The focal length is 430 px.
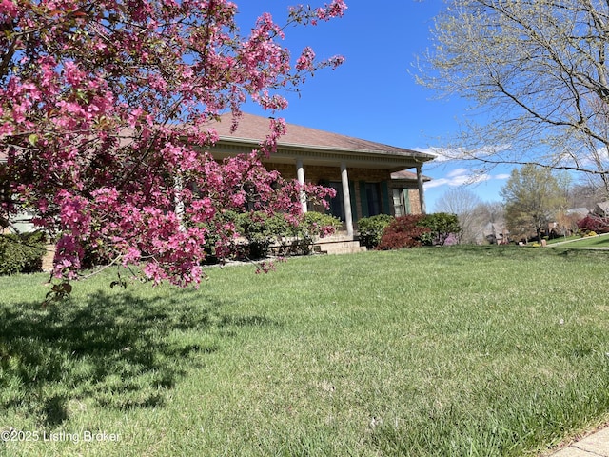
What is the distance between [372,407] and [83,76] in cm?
236

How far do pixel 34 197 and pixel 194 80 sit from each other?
4.26 ft

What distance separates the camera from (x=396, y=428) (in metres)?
2.12

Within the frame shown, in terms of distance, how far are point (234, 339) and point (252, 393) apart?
51.0 inches

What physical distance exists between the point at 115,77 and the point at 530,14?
9.69m

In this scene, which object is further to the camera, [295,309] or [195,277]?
[295,309]

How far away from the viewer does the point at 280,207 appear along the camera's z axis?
12.8ft

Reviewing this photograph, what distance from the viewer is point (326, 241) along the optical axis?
1465cm

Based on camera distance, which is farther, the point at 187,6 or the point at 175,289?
the point at 175,289

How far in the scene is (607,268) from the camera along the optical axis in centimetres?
764

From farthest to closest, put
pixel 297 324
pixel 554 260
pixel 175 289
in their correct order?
pixel 554 260 > pixel 175 289 > pixel 297 324

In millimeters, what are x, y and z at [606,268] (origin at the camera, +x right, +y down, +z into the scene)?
(5420, 725, 7637)

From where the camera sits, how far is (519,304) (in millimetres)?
4770

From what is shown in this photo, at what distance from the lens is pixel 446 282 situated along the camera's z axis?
6.48 meters

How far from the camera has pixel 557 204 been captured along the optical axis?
41562 millimetres

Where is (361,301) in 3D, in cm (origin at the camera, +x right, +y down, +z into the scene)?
(71, 92, 538)

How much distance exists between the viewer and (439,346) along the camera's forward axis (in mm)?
3400

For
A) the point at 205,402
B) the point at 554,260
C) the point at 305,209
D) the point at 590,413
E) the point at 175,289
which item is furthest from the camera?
the point at 305,209

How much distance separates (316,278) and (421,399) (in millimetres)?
5121

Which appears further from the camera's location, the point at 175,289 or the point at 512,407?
the point at 175,289

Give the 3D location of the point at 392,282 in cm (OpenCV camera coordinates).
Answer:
(139, 85, 674)

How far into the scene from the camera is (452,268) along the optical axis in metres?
8.26

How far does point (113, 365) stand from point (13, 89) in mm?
2204
